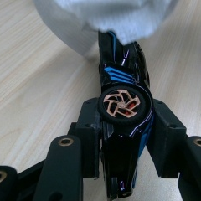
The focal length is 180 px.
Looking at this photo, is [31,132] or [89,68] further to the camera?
[89,68]

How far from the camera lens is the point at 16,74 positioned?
0.627 feet

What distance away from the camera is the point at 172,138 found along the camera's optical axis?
0.069 m

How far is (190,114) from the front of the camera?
0.156 meters

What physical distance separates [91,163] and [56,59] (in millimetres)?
154

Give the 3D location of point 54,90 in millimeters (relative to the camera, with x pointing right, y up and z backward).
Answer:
(-44, 9, -176)

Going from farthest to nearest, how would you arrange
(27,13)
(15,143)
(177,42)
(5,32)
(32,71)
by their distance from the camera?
1. (27,13)
2. (5,32)
3. (177,42)
4. (32,71)
5. (15,143)

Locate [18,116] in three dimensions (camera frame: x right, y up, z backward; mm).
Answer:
(-70, -14, -159)

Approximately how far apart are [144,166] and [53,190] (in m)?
0.095

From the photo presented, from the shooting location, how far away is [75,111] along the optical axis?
16.0cm

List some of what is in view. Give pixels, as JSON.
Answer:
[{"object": "black-and-blue toy car", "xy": [123, 126]}]

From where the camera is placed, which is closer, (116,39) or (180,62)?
(116,39)

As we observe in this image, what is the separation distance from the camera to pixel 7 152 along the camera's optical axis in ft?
0.455

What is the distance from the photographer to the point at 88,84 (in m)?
0.180

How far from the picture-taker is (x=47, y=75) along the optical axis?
18.9cm

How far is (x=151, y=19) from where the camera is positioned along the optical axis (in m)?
0.114

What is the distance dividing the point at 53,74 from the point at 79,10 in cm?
9.2
